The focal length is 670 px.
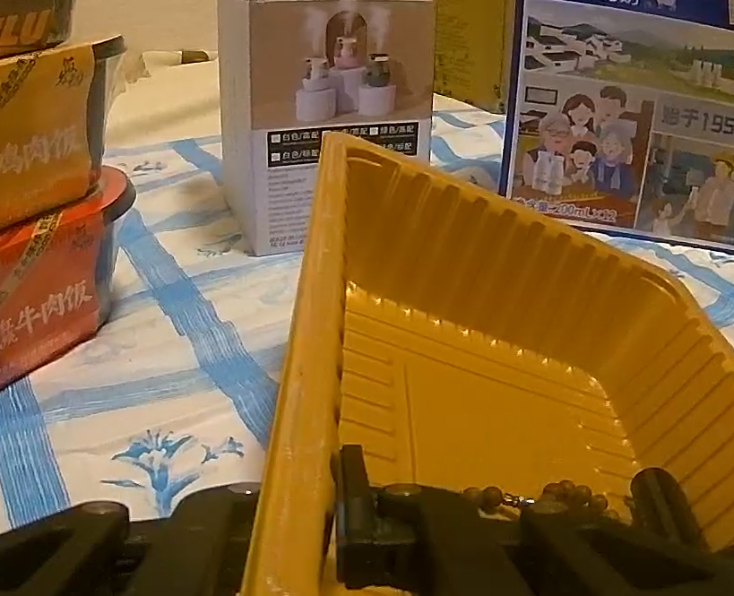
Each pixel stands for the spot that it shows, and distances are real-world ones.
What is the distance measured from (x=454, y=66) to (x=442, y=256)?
28.48 inches

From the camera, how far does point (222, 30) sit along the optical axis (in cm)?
44.9

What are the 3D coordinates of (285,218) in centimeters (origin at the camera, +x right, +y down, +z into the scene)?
(-5.7, -5.6, 46.6)

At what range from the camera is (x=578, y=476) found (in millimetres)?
267

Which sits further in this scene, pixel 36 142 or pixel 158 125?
pixel 158 125

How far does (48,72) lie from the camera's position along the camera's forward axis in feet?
0.926

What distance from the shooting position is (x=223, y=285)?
0.435 meters

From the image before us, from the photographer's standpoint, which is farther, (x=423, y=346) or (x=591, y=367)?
(x=591, y=367)

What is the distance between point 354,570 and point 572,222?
1.600 ft

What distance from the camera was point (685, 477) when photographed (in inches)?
10.52

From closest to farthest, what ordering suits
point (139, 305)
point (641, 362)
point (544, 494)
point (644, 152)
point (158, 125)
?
point (544, 494), point (641, 362), point (139, 305), point (644, 152), point (158, 125)

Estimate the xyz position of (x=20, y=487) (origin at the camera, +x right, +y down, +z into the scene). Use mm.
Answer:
(-153, 85, 259)

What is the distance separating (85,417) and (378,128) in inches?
10.89

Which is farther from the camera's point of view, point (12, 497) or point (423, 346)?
point (423, 346)

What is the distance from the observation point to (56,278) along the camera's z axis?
0.332 meters

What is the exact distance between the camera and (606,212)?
1.742 ft

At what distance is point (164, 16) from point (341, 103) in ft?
2.752

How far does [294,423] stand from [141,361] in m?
0.251

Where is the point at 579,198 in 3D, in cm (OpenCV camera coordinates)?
(17.6, -8.2, 53.1)

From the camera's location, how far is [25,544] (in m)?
0.076

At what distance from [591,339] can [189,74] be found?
922 millimetres

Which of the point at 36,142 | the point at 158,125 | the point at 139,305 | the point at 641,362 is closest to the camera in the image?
the point at 36,142

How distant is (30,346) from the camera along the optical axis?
328 millimetres
